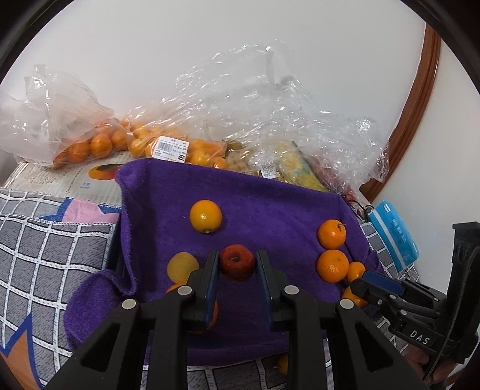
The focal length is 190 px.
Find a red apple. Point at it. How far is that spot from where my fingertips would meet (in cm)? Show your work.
Where the fingertips would meet: at (236, 256), depth ~ 13.1 cm
Red apple: at (237, 262), depth ~ 10.7 cm
Forward = object depth - fingertip depth = 10.7 - 13.1 = -2.4 cm
Right of the fingertips ~ 0.0 cm
Down from the fingertips ~ -0.3 cm
Distance = sqrt(forward**2 + right**2 + down**2) = sqrt((-2.4)**2 + 0.0**2 + (-0.3)**2) = 2.4 cm
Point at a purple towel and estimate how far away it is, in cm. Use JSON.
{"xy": [270, 198], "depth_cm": 26.4}
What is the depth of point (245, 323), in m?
0.136
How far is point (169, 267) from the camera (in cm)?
13.7
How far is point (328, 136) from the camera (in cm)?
27.6
